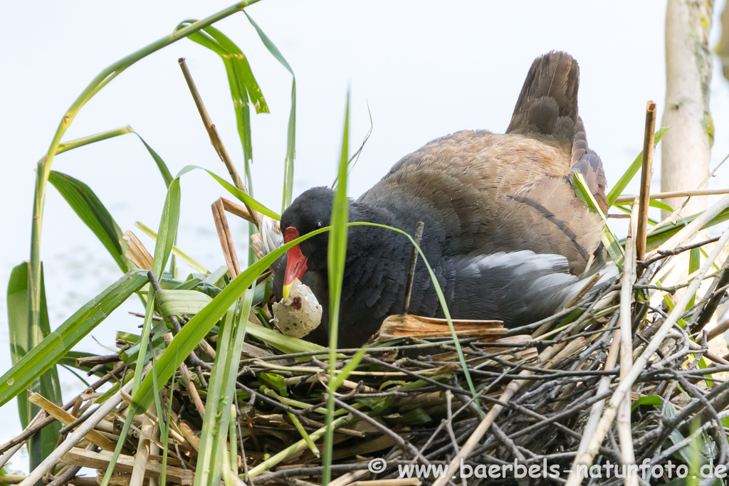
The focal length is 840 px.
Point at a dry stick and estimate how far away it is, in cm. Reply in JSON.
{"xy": [216, 138], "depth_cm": 67.1}
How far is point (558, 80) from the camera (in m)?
0.817
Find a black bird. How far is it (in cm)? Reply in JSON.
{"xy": [465, 220], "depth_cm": 68.1}
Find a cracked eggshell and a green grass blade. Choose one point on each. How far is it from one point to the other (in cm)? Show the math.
Cracked eggshell: at (297, 312), depth ≈ 59.2 cm
Green grass blade: at (21, 351), depth ≈ 58.8 cm
Gap in the image plane ≈ 19.6 cm
Depth gap = 59.2 - 58.8 = 0.4 cm
Total distance = √(gap in the image plane² + depth gap²) = √(19.6² + 0.4²) = 19.6 cm
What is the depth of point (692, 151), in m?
0.770
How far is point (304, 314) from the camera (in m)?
0.594
